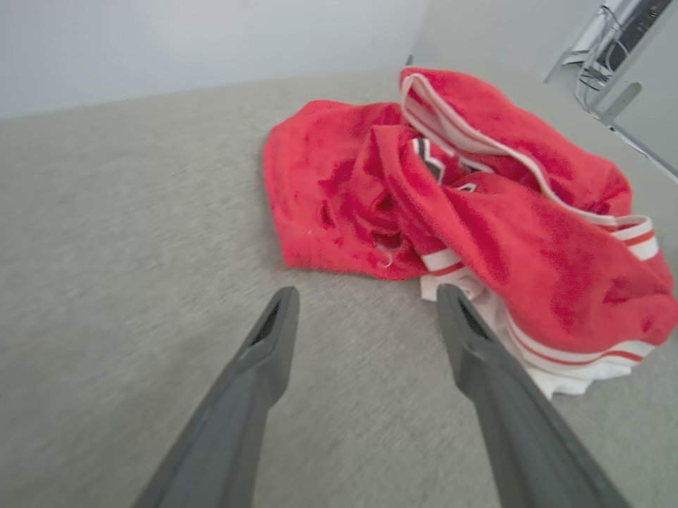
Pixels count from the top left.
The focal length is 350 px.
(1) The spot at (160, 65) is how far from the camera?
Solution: 0.355 meters
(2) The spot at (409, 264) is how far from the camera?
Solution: 0.195 meters
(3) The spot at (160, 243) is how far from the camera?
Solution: 0.185 meters
